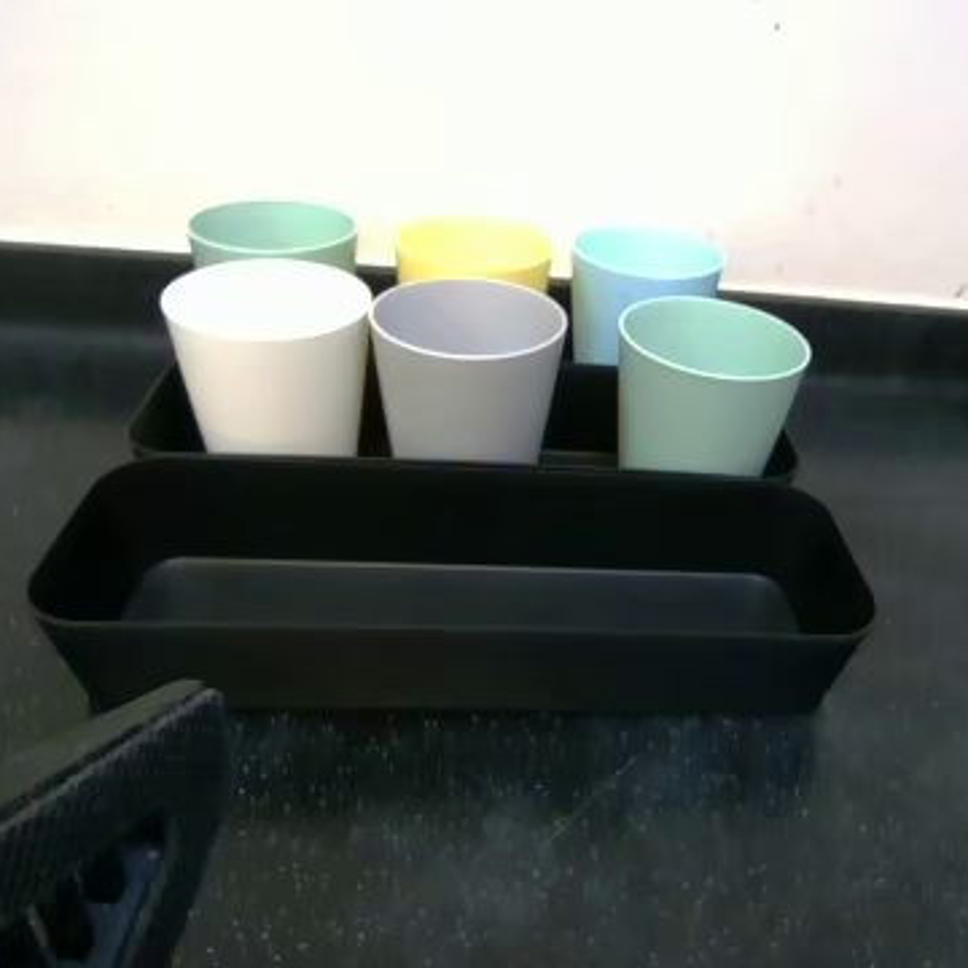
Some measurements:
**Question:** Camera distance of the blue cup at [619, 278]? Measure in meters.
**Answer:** 0.42 meters

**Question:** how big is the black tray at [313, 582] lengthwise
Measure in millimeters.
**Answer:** 269 millimeters

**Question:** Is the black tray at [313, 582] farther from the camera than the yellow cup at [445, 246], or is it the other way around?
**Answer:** the yellow cup

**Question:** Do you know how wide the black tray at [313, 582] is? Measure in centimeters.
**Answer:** 9 centimeters

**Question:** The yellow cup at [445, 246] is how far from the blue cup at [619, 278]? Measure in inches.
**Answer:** 4 inches

